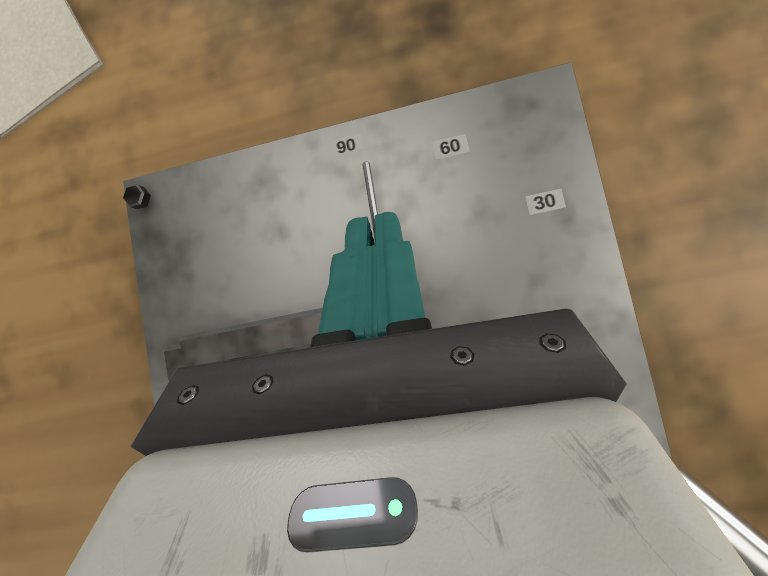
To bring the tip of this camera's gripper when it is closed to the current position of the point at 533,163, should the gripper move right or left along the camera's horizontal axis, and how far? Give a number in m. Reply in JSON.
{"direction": "right", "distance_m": 0.081}

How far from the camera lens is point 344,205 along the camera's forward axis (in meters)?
0.166

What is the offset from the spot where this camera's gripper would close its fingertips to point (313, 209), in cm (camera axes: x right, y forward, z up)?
(-3.6, 1.7, 2.0)

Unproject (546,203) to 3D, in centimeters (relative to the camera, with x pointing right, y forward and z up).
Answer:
(8.3, 15.4, 4.3)

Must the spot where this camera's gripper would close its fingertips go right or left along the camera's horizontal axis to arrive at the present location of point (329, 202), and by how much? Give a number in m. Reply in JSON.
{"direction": "left", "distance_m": 0.027}

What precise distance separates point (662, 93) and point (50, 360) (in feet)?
1.565

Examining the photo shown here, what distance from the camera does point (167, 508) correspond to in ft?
0.161

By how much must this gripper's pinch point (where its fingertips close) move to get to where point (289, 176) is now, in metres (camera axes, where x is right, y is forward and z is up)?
(-0.050, 0.019, 0.039)

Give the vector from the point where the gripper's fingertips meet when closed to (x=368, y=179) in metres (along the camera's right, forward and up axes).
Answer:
(-0.005, 0.008, 0.033)

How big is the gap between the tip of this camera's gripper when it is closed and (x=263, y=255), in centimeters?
6.8

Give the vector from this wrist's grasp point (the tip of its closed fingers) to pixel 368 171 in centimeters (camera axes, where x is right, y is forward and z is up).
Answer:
(-0.5, 0.8, 3.8)

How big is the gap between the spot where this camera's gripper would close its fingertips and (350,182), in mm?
40

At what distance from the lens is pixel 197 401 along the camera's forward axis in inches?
2.57

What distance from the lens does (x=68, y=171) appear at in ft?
0.789

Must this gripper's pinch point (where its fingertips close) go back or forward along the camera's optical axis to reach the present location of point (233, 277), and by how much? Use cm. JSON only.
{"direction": "forward", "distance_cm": 2.0}

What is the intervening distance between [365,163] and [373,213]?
0.090 feet

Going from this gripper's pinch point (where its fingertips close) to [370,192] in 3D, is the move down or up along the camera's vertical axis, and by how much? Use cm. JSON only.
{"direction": "up", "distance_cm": 2.6}

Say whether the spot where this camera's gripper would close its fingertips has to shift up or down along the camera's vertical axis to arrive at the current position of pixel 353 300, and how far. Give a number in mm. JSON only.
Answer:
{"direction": "down", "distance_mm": 28}

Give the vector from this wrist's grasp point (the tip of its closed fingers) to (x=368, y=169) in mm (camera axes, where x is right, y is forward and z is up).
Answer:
(-5, 8, 39)

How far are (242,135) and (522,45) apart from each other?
0.681 ft
